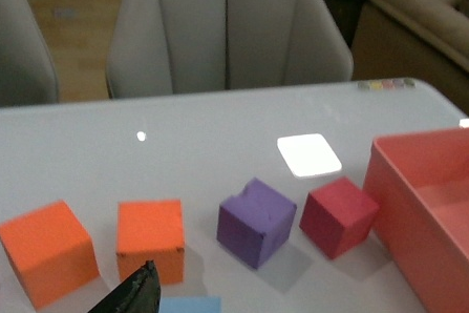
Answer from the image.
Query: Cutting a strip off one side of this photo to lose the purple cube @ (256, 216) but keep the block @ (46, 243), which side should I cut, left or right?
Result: right
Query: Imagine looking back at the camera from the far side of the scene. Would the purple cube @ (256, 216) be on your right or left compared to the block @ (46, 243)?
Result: left
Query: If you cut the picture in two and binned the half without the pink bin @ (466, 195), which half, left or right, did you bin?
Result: left
